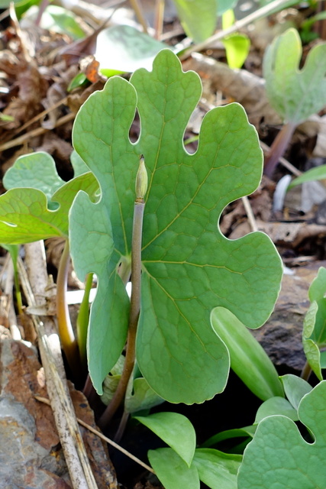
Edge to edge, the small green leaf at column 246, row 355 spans 1.5 centimetres.
